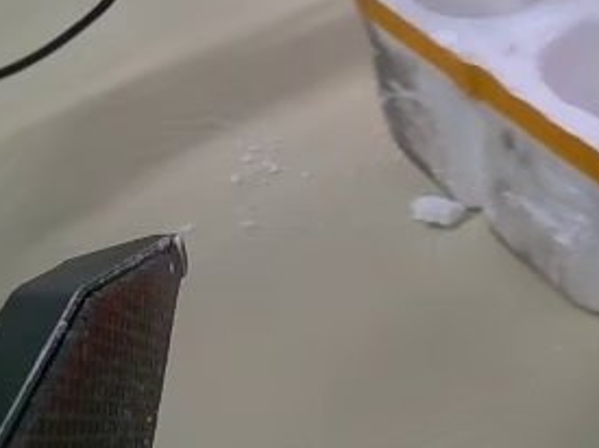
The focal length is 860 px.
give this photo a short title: white crumbs on a pale surface
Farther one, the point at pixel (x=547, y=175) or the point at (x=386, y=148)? point at (x=386, y=148)
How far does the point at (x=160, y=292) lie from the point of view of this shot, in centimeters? 10
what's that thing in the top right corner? it's a bulky white object with scuffed grey sides, round hollows on top and an orange-yellow strip along its edge.
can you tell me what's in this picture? a dark gripper finger with a textured reddish face reaches over a pale surface with white crumbs on it, near a scuffed white object with an orange-yellow edge.
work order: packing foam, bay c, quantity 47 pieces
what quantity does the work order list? 47 pieces
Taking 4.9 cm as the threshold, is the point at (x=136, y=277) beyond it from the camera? yes
